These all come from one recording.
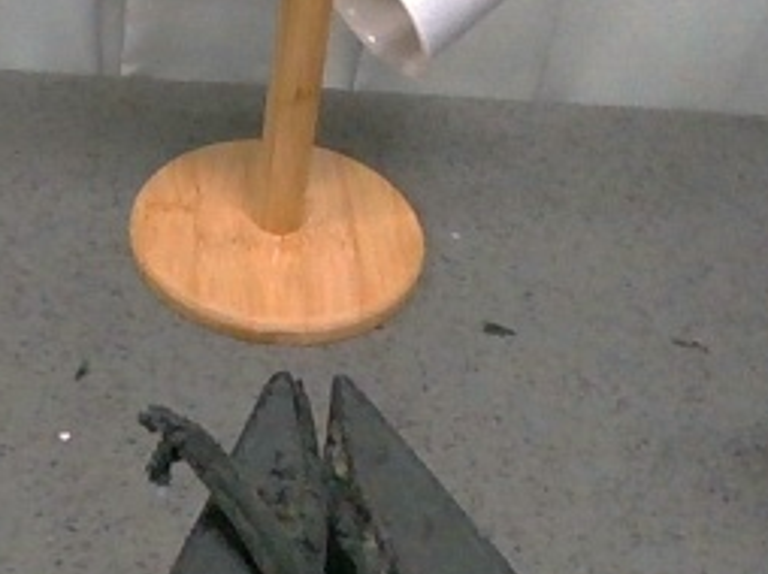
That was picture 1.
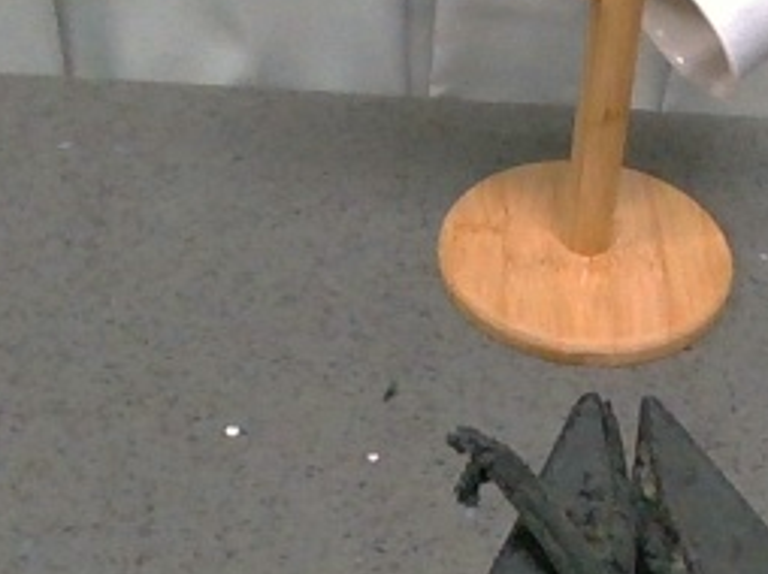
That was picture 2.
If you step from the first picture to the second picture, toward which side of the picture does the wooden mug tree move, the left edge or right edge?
right edge
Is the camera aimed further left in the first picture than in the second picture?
no
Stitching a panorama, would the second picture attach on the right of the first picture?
no
